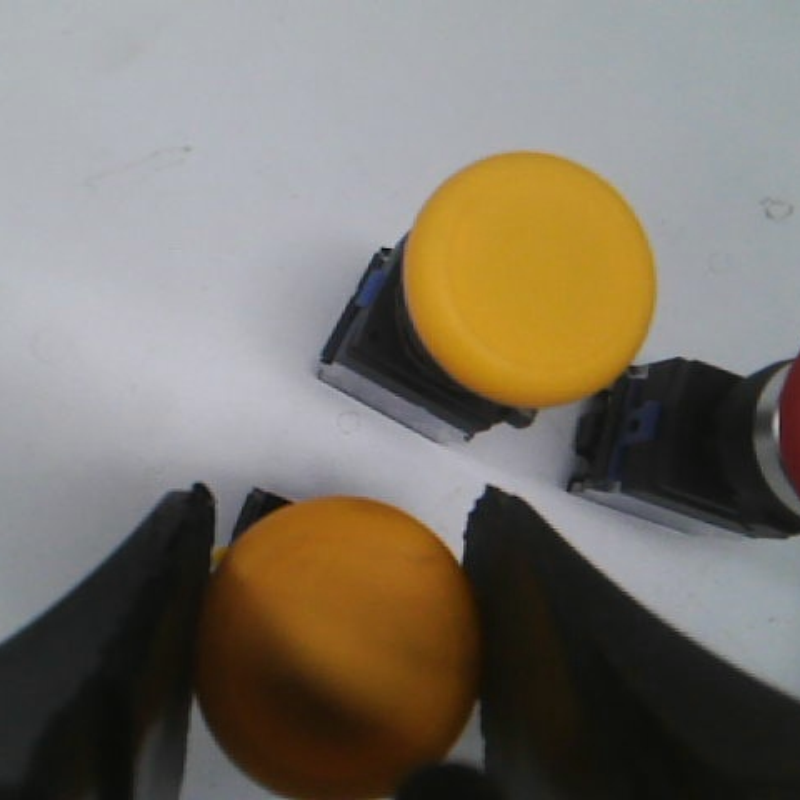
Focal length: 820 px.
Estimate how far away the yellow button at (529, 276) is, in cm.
12.3
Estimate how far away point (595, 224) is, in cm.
12.3
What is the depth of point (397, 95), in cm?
20.4
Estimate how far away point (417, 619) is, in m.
0.108
